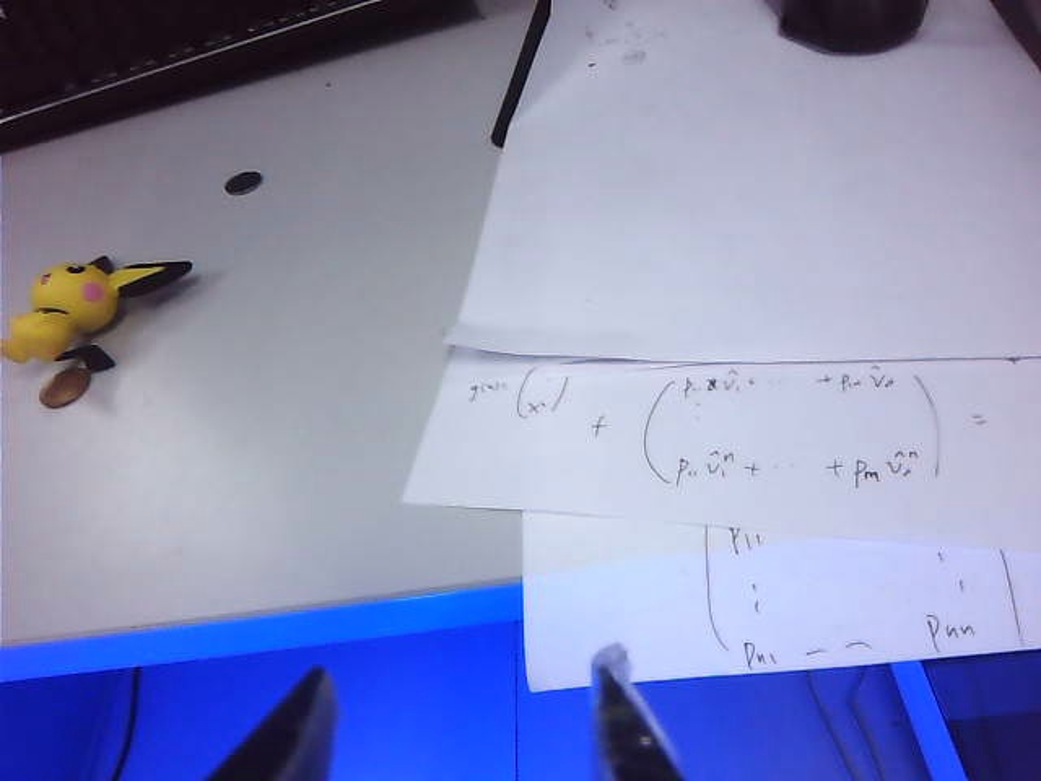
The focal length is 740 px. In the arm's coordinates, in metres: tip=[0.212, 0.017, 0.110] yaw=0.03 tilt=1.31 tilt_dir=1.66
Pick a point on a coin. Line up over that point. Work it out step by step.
Coin: pixel (67, 388)
Spot straight below the gripper: below the picture
Offset right in the picture ≈ -0.200 m
Offset up in the picture ≈ 0.161 m
Picture right, in the arm's axes = (cos(yaw), sin(yaw)) = (cos(0.03), sin(0.03)) = (1.000, 0.030)
Picture up, in the arm's axes = (-sin(yaw), cos(yaw)) = (-0.030, 1.000)
Move = offset right · picture right + offset up · picture up = -0.200 · (1.000, 0.030) + 0.161 · (-0.030, 1.000) = (-0.205, 0.155) m
Goal = tip + move = (0.212, 0.017) + (-0.205, 0.155) = (0.007, 0.172) m
Distance to move = √((-0.205)² + 0.155²) = 0.257 m
Already lined up (within 0.02 m)? 0.257 ≥ 0.02, so no
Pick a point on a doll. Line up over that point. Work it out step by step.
Doll: pixel (74, 300)
Spot straight below the gripper: below the picture
Offset right in the picture ≈ -0.196 m
Offset up in the picture ≈ 0.190 m
Picture right, in the arm's axes = (cos(yaw), sin(yaw)) = (cos(0.03), sin(0.03)) = (1.000, 0.030)
Picture up, in the arm's axes = (-sin(yaw), cos(yaw)) = (-0.030, 1.000)
Move = offset right · picture right + offset up · picture up = -0.196 · (1.000, 0.030) + 0.190 · (-0.030, 1.000) = (-0.202, 0.184) m
Goal = tip + move = (0.212, 0.017) + (-0.202, 0.184) = (0.010, 0.201) m
Distance to move = √((-0.202)² + 0.184²) = 0.273 m
Already lined up (within 0.02 m)? 0.273 ≥ 0.02, so no
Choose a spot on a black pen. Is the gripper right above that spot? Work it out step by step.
Black pen: pixel (521, 74)
Spot straight below the gripper: below the picture
Offset right in the picture ≈ -0.020 m
Offset up in the picture ≈ 0.361 m
Picture right, in the arm's axes = (cos(yaw), sin(yaw)) = (cos(0.03), sin(0.03)) = (1.000, 0.030)
Picture up, in the arm's axes = (-sin(yaw), cos(yaw)) = (-0.030, 1.000)
Move = offset right · picture right + offset up · picture up = -0.020 · (1.000, 0.030) + 0.361 · (-0.030, 1.000) = (-0.031, 0.360) m
Goal = tip + move = (0.212, 0.017) + (-0.031, 0.360) = (0.181, 0.377) m
Distance to move = √((-0.031)² + 0.360²) = 0.361 m
Lined up (within 0.02 m)? 0.361 ≥ 0.02, so no
